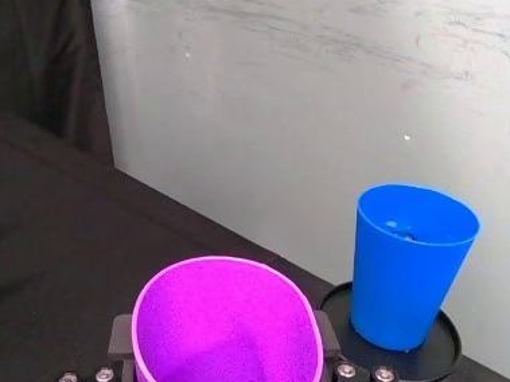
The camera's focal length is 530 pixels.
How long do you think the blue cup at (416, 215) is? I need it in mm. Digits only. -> 95
